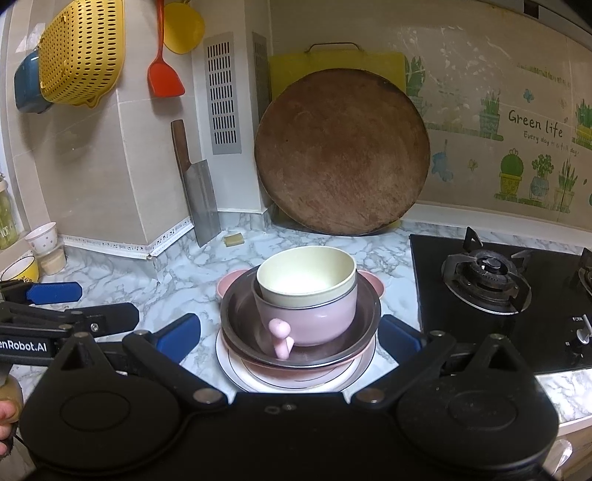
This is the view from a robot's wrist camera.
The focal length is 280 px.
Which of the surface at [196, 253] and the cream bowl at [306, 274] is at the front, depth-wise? It's the cream bowl at [306, 274].
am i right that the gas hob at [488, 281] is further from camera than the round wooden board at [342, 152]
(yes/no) No.
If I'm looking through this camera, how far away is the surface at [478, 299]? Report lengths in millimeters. Somewhere near 389 millimeters.
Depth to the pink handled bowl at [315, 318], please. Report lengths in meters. The depth is 0.270 meters.
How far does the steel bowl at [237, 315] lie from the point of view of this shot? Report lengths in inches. Roughly 12.7 inches.
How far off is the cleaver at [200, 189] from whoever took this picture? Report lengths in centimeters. I'd say 61.2 centimeters.
